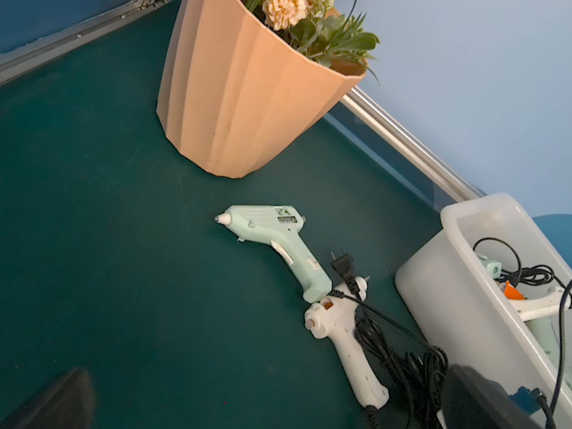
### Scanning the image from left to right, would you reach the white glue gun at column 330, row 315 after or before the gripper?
after

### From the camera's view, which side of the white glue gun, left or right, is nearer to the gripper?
left

